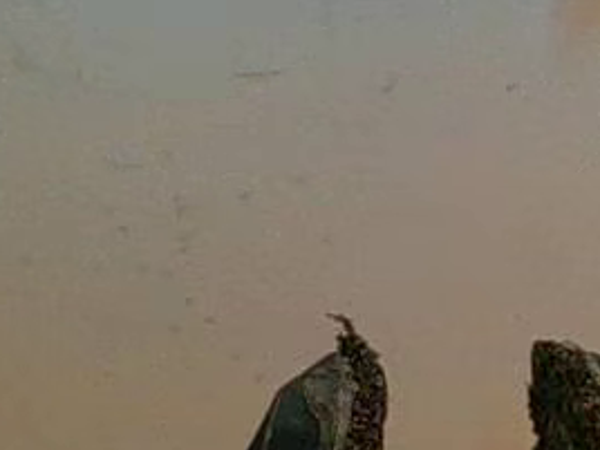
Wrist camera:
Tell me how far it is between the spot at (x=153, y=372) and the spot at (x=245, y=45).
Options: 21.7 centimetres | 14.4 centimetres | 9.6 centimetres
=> 9.6 centimetres
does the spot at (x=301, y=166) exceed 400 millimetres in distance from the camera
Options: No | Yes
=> No
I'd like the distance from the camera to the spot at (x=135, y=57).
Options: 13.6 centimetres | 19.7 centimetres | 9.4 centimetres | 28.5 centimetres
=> 19.7 centimetres
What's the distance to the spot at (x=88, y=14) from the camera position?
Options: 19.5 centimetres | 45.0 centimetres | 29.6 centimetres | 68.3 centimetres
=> 19.5 centimetres
